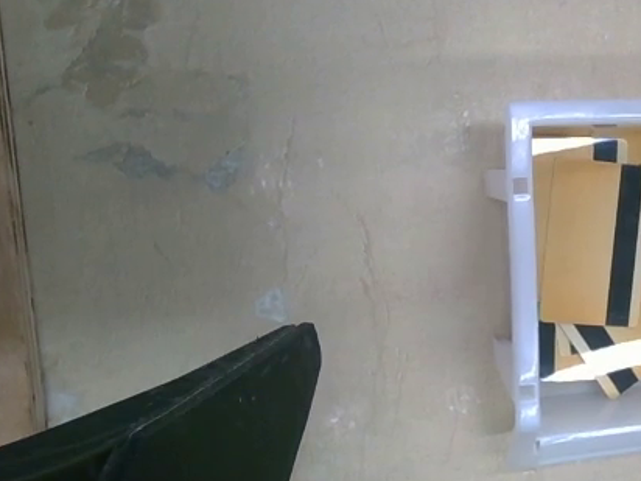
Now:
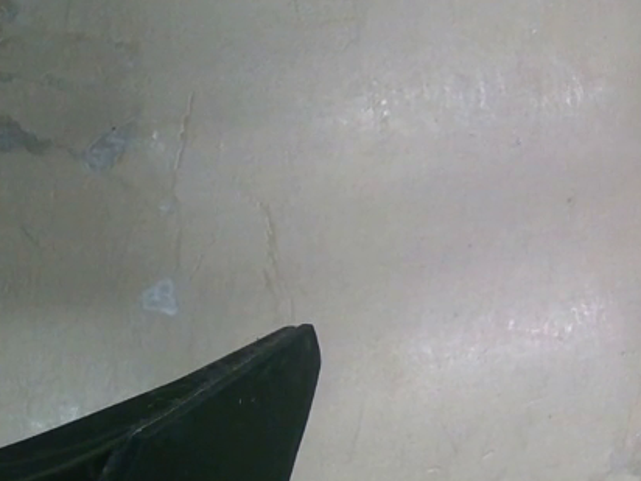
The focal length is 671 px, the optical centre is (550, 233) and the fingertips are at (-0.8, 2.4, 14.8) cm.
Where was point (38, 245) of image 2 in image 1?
[167, 260]
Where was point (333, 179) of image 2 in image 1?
[422, 190]
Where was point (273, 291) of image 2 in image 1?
[370, 298]
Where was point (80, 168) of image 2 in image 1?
[200, 190]
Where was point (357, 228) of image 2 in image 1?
[445, 235]
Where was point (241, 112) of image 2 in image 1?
[336, 131]
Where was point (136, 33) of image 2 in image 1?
[244, 66]
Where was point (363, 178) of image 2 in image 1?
[449, 187]
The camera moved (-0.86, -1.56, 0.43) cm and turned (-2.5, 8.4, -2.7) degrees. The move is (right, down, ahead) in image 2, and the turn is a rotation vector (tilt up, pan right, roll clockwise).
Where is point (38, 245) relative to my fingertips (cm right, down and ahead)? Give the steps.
In image 1: (167, 260)
Lens distortion: small
With the camera's turn undone = (167, 260) rotated by (2.5, -8.4, 2.7) degrees = (23, 210)
Shift in y = 210 - 245 = -35 px
Pixels from centre = 210 - 233 = -23 px
Depth = (focal length × move down - pixels from centre × move ahead) / shift = (671 × (-1.56) - (-23) × 0.43) / (-35) = (-1046.76 - (-9.89)) / (-35) = -1036.87 / (-35) = 29.6 cm
Right of the camera ≈ -22.9 cm
Down from the camera ≈ 0.5 cm
Offset = (right, down, depth) - fingertips = (-22.9, 0.5, 29.6) - (-0.8, 2.4, 14.8) = (-22.1, -1.9, 14.8) cm
Would closing now pinch that exact spot? no
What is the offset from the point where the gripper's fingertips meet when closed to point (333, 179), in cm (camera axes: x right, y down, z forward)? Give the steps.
In image 1: (422, 190)
Lens distortion: small
With the camera's turn undone = (422, 190) rotated by (2.5, -8.4, 2.7) degrees = (319, 149)
Shift in y = 149 - 179 = -30 px
Pixels from centre = 149 - 233 = -84 px
Depth = (focal length × move down - pixels from centre × move ahead) / shift = (671 × (-1.56) - (-84) × 0.43) / (-30) = (-1046.76 - (-36.12)) / (-30) = -1010.64 / (-30) = 33.7 cm
Right of the camera = (x - centre x) × depth / focal length = (333 - 550) × 33.7 / 671 = -10.9 cm
Down from the camera = (y - centre y) × depth / focal length = (179 - 233) × 33.7 / 671 = -2.7 cm
Offset = (right, down, depth) - fingertips = (-10.9, -2.7, 33.7) - (-0.8, 2.4, 14.8) = (-10.1, -5.1, 18.9) cm
Would closing now pinch that exact spot? no
